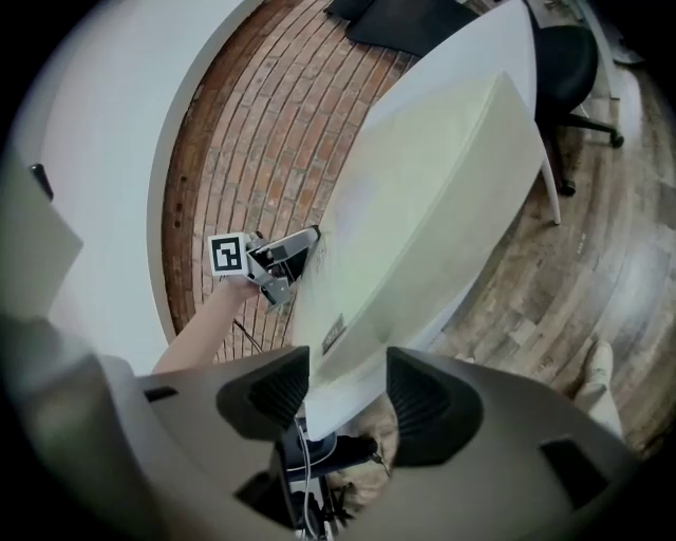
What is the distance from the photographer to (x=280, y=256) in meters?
0.234

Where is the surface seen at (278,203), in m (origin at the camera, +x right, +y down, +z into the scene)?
(-0.246, -0.261, 0.559)

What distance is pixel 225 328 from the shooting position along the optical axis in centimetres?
23.7

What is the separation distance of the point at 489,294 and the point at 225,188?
127.8 centimetres

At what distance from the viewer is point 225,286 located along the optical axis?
242 mm

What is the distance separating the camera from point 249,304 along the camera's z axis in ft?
2.385

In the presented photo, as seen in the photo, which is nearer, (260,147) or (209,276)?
(260,147)

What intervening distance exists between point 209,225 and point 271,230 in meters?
0.272

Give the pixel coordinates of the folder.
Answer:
(423, 201)

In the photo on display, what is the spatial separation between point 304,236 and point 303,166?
449 mm

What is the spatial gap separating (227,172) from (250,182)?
10.2 centimetres

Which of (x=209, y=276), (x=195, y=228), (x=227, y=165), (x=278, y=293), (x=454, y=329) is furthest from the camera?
(x=454, y=329)

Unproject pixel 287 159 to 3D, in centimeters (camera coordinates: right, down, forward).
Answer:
(-20.0, -41.1, 49.4)

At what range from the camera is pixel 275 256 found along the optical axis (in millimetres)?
233

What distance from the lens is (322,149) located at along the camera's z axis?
50.2cm

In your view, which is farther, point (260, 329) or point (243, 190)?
point (260, 329)

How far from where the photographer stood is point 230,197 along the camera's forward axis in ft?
1.658

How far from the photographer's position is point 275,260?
0.234 metres
